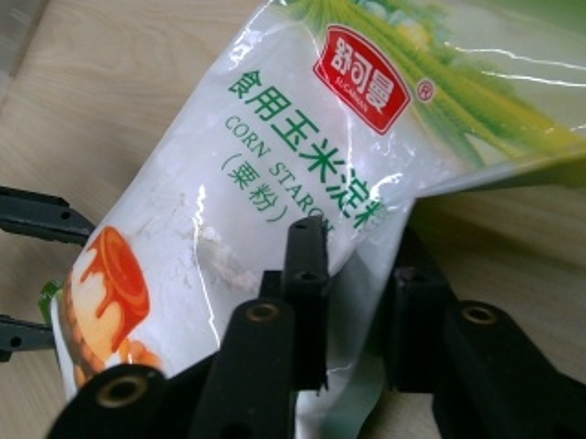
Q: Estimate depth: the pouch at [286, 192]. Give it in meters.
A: About 0.095 meters.
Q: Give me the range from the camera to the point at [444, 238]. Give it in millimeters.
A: I'd estimate 110 millimeters.
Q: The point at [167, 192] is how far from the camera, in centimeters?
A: The point at [167, 192] sits about 10.3 centimeters away.
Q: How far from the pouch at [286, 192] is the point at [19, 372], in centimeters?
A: My estimate is 22.1 centimeters.
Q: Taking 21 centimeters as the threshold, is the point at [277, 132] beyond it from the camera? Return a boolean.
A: False
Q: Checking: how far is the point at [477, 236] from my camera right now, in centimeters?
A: Estimated at 10.5 centimeters.
